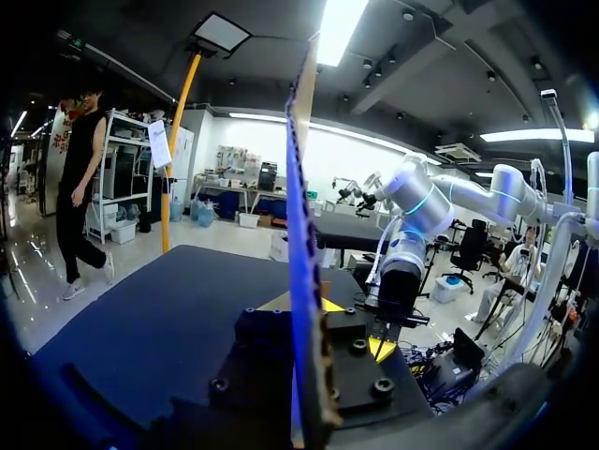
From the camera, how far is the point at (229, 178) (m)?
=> around 4.653 meters
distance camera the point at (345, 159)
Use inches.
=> around 184.6 inches
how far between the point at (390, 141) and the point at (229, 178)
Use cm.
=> around 424.2 centimeters
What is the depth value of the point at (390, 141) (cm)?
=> around 447.8 centimeters
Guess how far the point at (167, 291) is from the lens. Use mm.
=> around 382 millimeters
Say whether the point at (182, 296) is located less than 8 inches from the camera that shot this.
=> no
